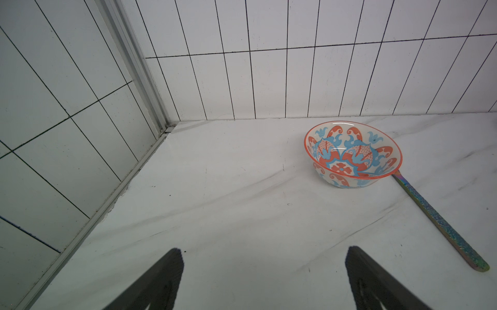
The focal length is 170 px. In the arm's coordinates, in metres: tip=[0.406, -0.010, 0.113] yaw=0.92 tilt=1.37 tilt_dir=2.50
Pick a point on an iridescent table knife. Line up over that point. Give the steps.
Iridescent table knife: pixel (459, 244)
Spot straight below the gripper: (263, 309)
Gap right in the picture ~ 0.207 m
Gap up in the picture ~ 0.045 m
Picture right, in the arm's axes = (cos(yaw), sin(yaw)) = (cos(0.92), sin(0.92)) = (0.606, 0.796)
Picture up, in the arm's axes = (-sin(yaw), cos(yaw)) = (-0.796, 0.606)
Move = gap right * picture right + gap up * picture up = 0.207 * (0.606, 0.796) + 0.045 * (-0.796, 0.606) = (0.090, 0.192) m
New position = tip + move = (0.406, -0.010) + (0.090, 0.192) = (0.496, 0.182) m
Distance to move = sqrt(0.090**2 + 0.192**2) = 0.212 m
Lined up before the move (within 0.02 m)? 0.212 >= 0.02, so no
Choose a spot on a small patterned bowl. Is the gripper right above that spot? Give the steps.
Small patterned bowl: pixel (354, 159)
Spot straight below the gripper: (263, 309)
Gap right in the picture ~ 0.149 m
Gap up in the picture ~ 0.169 m
Picture right, in the arm's axes = (cos(yaw), sin(yaw)) = (cos(0.92), sin(0.92)) = (0.606, 0.796)
Picture up, in the arm's axes = (-sin(yaw), cos(yaw)) = (-0.796, 0.606)
Move = gap right * picture right + gap up * picture up = 0.149 * (0.606, 0.796) + 0.169 * (-0.796, 0.606) = (-0.044, 0.221) m
New position = tip + move = (0.406, -0.010) + (-0.044, 0.221) = (0.362, 0.211) m
Distance to move = sqrt((-0.044)**2 + 0.221**2) = 0.225 m
Lined up (within 0.02 m)? 0.225 >= 0.02, so no
